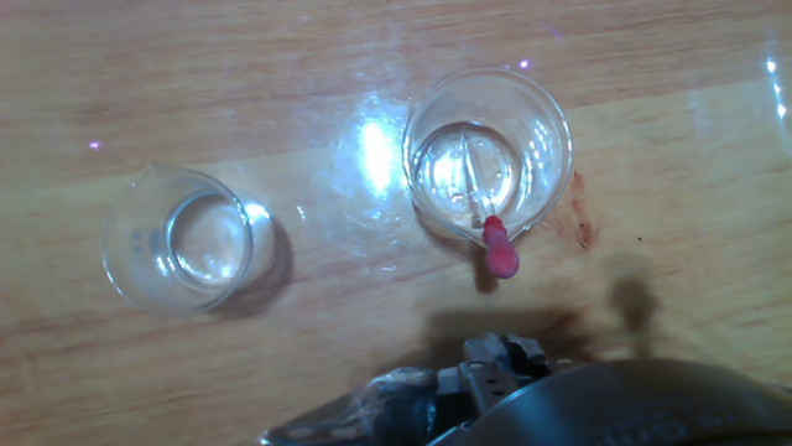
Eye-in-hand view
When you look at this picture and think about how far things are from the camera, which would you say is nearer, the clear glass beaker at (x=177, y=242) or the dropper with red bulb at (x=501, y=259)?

The dropper with red bulb

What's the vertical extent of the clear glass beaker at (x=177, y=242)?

1.1 inches

